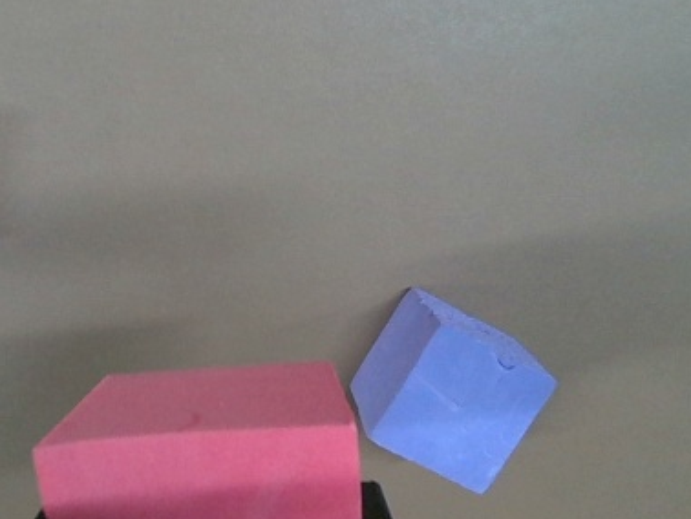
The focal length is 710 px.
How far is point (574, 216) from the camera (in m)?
0.336
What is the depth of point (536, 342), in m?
0.351
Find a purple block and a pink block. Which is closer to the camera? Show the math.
Purple block: at (450, 393), depth ≈ 29.9 cm
Pink block: at (198, 487), depth ≈ 12.9 cm
Compare the depths: 12.9 < 29.9
Answer: pink block
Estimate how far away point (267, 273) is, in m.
0.343
